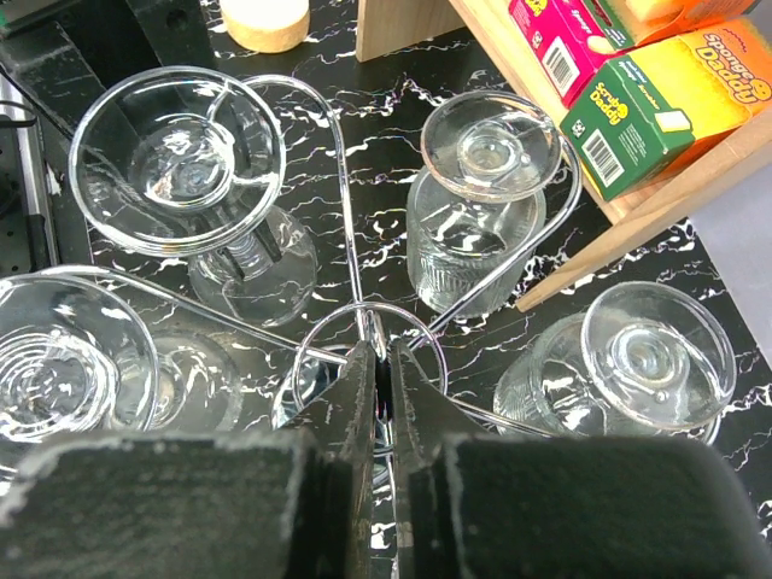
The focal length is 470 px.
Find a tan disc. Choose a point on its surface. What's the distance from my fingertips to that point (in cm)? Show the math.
Where the fingertips would meet: pixel (385, 356), depth ≈ 14.9 cm
Tan disc: pixel (263, 24), depth ≈ 57.0 cm
Forward = object depth - fingertip depth = 57.0 - 14.9 = 42.1 cm
Right of the fingertips ≈ -15.3 cm
Down from the fingertips ≈ -34.8 cm
Total distance = √(forward² + right² + down²) = √(42.1² + (-15.3)² + (-34.8)²) = 56.7 cm
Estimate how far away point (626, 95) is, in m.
0.290
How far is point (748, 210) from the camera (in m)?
0.532
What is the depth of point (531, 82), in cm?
36.9
